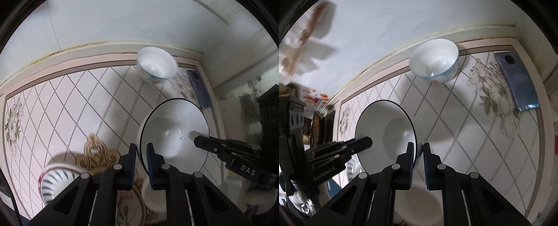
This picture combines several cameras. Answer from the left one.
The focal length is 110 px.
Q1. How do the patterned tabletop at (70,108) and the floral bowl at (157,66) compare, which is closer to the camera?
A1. The patterned tabletop.

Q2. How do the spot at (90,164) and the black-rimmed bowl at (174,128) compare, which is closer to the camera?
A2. The black-rimmed bowl at (174,128).

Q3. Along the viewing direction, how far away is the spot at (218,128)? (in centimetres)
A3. 33.4 cm.

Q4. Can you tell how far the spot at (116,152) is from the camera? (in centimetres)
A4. 23.2 cm.

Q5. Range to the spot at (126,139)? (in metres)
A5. 0.245 m.

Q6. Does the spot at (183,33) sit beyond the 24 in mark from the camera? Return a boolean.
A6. False

